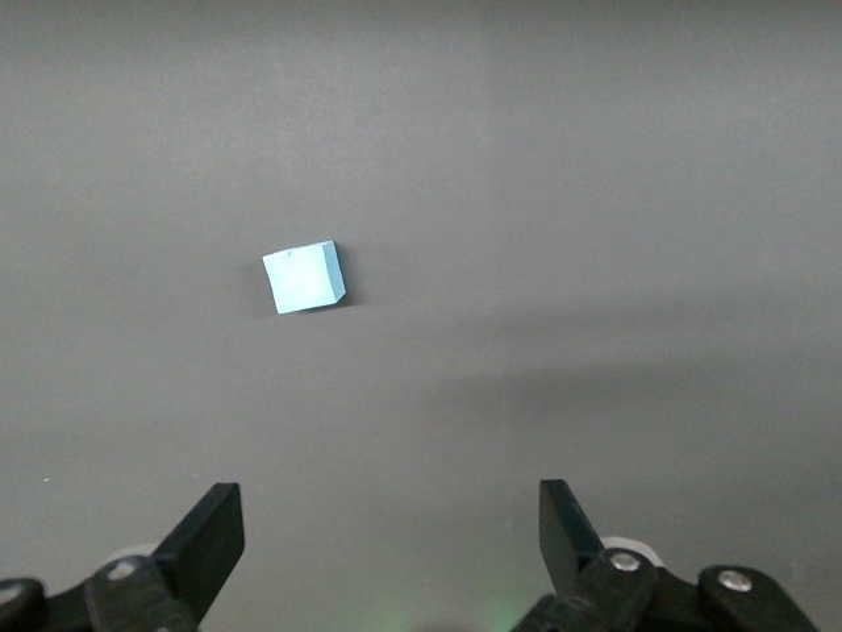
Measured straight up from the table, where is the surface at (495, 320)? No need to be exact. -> Approximately 0 inches
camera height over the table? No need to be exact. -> Approximately 22 inches
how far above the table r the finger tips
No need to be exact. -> Approximately 16 inches
